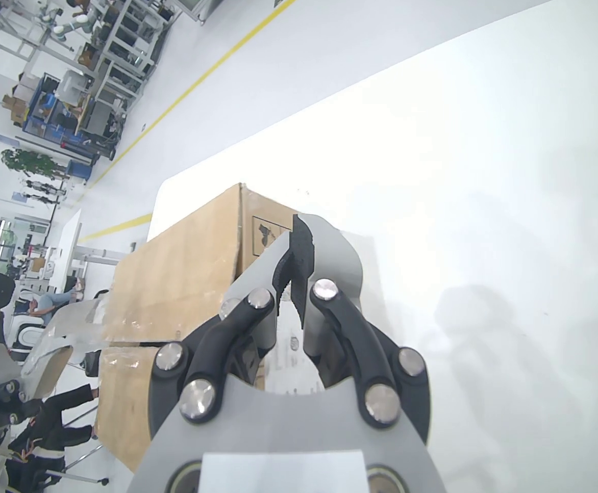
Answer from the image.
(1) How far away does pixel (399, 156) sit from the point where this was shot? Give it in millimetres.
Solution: 310 mm
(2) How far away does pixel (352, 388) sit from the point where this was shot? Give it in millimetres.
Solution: 63 mm
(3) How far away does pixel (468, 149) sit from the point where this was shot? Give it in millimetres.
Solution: 259 mm
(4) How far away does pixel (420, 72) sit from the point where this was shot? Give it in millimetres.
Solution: 314 mm
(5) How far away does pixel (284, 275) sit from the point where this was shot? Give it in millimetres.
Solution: 107 mm
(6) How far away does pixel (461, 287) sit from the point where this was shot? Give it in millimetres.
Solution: 235 mm
